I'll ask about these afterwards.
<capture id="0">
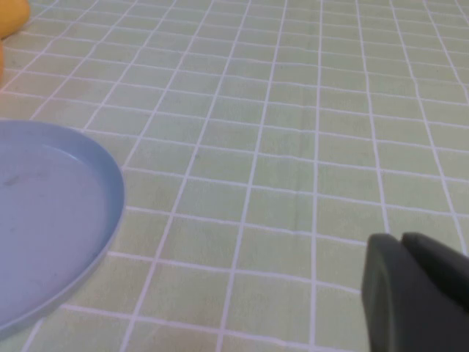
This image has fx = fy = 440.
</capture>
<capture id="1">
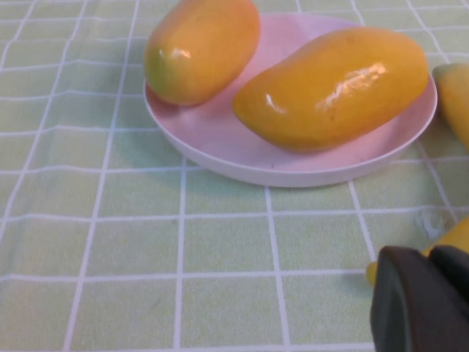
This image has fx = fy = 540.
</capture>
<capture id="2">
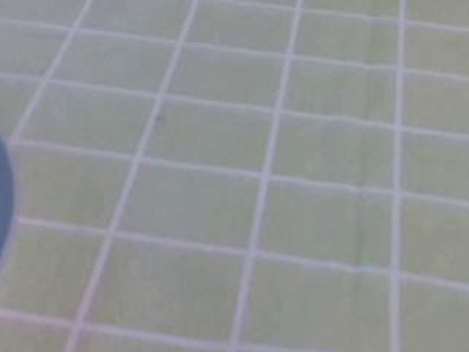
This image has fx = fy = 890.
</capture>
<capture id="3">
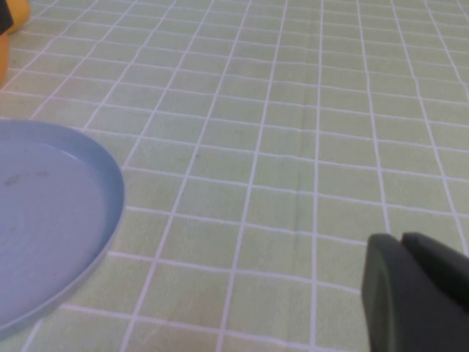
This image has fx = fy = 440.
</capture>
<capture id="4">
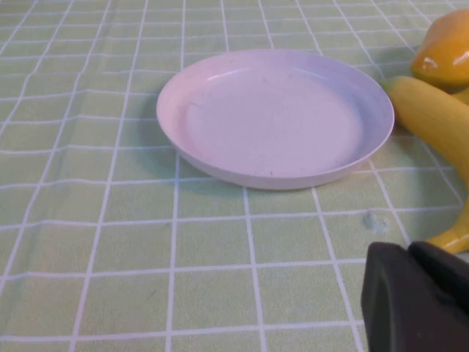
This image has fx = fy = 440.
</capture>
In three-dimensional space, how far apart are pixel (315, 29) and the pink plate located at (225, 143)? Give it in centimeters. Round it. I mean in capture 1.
The estimated distance from the pink plate located at (225, 143) to pixel (315, 29) is 15 cm.
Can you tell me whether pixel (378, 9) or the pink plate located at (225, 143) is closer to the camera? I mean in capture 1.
Between pixel (378, 9) and the pink plate located at (225, 143), the one that comes first in depth is the pink plate located at (225, 143).
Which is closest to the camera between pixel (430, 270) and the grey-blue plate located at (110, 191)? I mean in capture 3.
Comparing pixel (430, 270) and the grey-blue plate located at (110, 191), the smaller distance from the camera belongs to pixel (430, 270).
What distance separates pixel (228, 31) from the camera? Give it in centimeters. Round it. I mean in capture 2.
Relative to the camera, pixel (228, 31) sits at a depth of 39 cm.
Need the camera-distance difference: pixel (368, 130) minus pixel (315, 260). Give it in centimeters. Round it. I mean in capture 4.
Pixel (368, 130) is more remote from the camera than pixel (315, 260) by 9 cm.
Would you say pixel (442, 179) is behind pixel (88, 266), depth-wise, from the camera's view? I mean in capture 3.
yep
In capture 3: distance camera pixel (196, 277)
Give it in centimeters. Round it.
In camera coordinates, pixel (196, 277) has a depth of 26 cm.
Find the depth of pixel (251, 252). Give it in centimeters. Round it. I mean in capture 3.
The distance from the camera to pixel (251, 252) is 28 cm.
